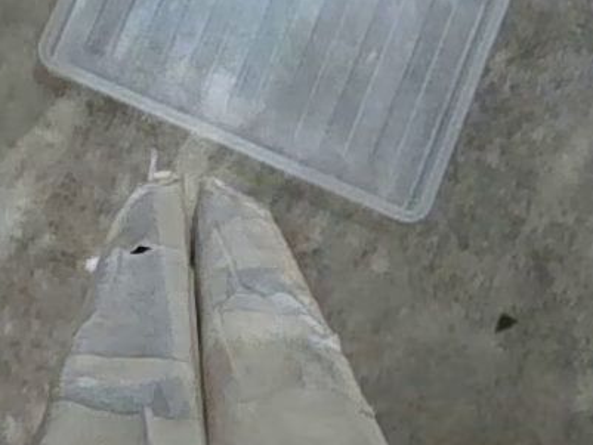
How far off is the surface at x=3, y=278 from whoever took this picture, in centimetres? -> 58.0 centimetres, roughly.
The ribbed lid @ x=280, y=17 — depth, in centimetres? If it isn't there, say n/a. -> Depth: 65.2 centimetres.
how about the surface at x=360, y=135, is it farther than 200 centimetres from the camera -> nope
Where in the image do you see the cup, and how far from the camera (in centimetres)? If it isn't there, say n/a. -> n/a
